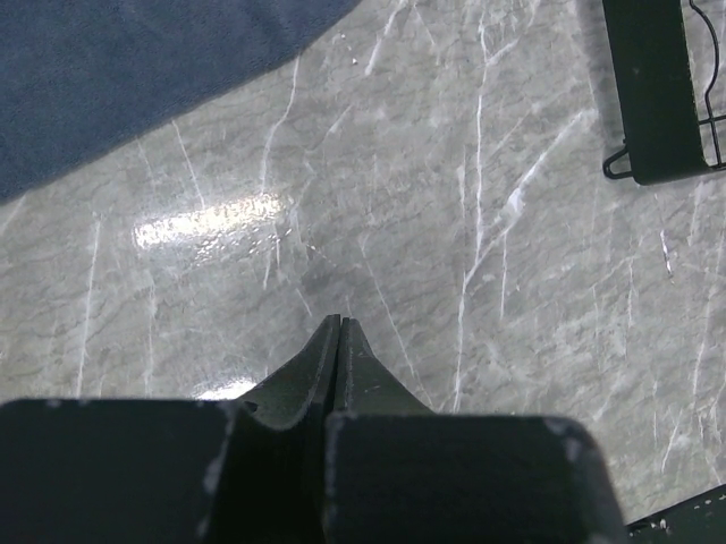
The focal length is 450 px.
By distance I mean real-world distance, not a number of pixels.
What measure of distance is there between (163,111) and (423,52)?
0.166m

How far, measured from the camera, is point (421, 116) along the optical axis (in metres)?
0.289

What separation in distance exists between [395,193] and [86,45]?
0.639 feet

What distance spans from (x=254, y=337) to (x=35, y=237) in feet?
0.446

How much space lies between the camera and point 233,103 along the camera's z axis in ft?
0.876

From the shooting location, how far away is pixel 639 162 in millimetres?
285

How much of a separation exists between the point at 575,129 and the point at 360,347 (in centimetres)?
27.7

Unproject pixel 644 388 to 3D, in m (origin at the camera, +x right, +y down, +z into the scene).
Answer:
(0.215, 0.086, 0.334)

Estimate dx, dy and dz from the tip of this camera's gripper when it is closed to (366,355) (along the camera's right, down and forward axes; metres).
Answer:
(0.007, 0.002, -0.043)

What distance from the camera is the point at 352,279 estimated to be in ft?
0.939

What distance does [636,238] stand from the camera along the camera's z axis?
32.5 cm

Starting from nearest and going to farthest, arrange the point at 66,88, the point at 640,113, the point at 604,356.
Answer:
the point at 66,88 → the point at 640,113 → the point at 604,356

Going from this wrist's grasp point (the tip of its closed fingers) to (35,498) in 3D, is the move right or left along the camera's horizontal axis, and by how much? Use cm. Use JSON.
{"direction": "left", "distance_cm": 1.6}

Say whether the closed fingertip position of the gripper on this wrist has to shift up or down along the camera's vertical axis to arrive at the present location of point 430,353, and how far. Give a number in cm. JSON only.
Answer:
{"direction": "down", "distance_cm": 3.5}

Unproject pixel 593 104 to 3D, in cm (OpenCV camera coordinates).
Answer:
(16.5, -12.1, 31.3)

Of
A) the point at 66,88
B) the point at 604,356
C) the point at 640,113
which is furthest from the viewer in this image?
the point at 604,356

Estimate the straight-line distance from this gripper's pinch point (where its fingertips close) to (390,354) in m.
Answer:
0.151

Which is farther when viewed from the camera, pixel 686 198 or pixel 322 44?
pixel 686 198

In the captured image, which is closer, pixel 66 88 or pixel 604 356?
pixel 66 88

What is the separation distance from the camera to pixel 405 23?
28.4 cm

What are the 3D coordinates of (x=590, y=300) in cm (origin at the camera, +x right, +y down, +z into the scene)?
(16.6, 1.9, 32.1)

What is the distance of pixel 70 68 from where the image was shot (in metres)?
0.243

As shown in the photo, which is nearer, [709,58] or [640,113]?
[640,113]

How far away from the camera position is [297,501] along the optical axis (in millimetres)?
62

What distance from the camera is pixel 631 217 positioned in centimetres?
32.3

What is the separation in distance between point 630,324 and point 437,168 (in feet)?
0.617

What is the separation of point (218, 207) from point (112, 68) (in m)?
0.095
